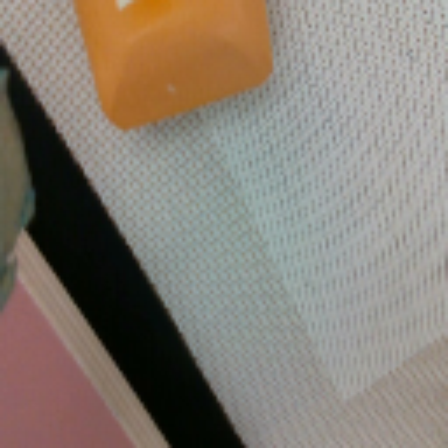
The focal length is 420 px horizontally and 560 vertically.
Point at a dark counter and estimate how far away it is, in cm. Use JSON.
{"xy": [106, 281], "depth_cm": 15.4}
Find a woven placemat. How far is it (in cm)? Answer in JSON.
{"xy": [334, 229], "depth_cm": 14.9}
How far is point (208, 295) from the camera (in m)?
0.156
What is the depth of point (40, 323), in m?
0.140
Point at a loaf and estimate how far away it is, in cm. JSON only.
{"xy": [173, 54], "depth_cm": 11.5}
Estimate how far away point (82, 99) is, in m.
0.137
